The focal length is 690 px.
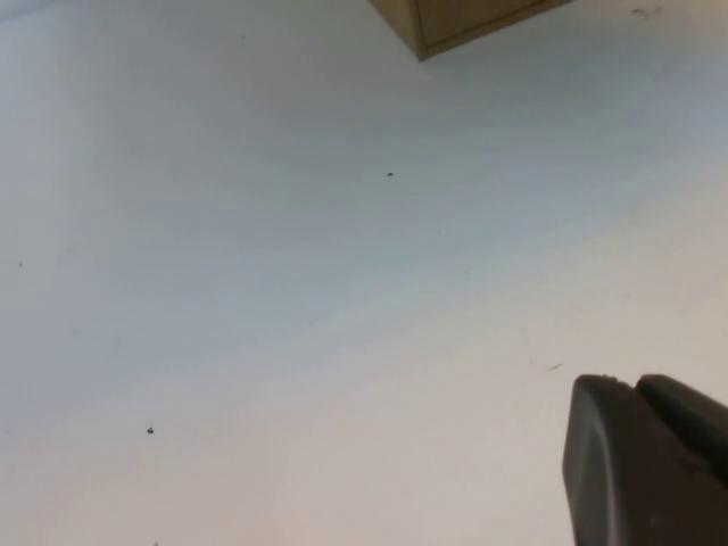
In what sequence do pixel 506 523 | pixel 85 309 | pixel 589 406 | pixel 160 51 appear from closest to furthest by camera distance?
pixel 589 406 → pixel 506 523 → pixel 85 309 → pixel 160 51

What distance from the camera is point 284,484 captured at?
240 millimetres

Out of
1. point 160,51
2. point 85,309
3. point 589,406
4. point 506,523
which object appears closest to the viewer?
point 589,406

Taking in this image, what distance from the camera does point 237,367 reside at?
280 mm

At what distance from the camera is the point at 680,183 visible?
296 millimetres

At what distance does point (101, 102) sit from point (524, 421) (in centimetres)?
35.8

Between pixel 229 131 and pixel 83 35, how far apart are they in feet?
0.735

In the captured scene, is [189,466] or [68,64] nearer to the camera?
[189,466]

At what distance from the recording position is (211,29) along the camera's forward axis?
0.500 m

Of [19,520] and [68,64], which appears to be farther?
[68,64]

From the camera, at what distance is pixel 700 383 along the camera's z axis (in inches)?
9.15

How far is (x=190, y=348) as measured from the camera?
29.2 centimetres

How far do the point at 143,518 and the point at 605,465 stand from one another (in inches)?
7.79

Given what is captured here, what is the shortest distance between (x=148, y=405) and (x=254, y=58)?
10.48 inches

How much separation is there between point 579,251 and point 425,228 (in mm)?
67

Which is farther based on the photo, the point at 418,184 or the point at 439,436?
the point at 418,184

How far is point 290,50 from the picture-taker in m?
0.452

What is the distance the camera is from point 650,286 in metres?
0.264

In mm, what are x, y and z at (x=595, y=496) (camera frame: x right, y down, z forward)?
(33, 30, 96)

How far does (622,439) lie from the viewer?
0.091 meters

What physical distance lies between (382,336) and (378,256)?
4.5cm

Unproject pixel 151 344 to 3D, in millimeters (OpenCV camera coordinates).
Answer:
(-89, 27, 299)

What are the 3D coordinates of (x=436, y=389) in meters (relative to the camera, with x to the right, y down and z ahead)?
(0.029, 0.039, 0.252)
